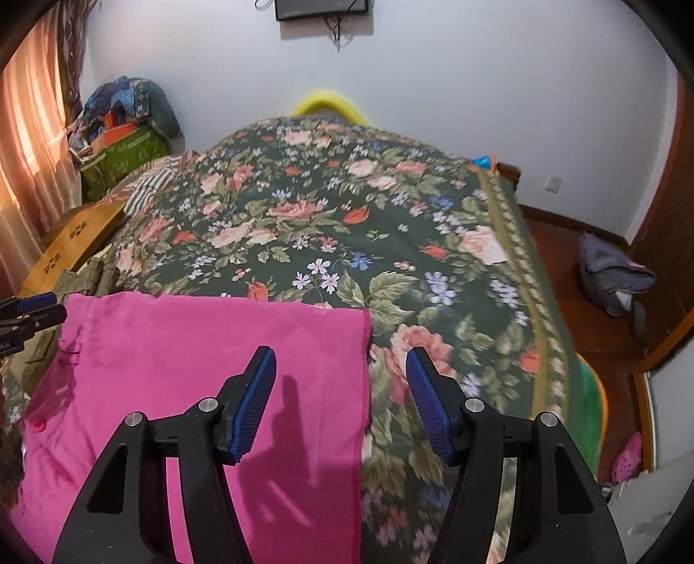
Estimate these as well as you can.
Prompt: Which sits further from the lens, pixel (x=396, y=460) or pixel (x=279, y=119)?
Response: Pixel (x=279, y=119).

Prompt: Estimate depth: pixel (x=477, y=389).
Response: Roughly 16 centimetres.

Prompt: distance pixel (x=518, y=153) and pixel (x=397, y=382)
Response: Roughly 144 centimetres.

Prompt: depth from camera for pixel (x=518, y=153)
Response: Roughly 102 centimetres.

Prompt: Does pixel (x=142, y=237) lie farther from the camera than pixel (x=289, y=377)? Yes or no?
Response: Yes.

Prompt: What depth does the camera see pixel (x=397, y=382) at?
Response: Roughly 17 centimetres.

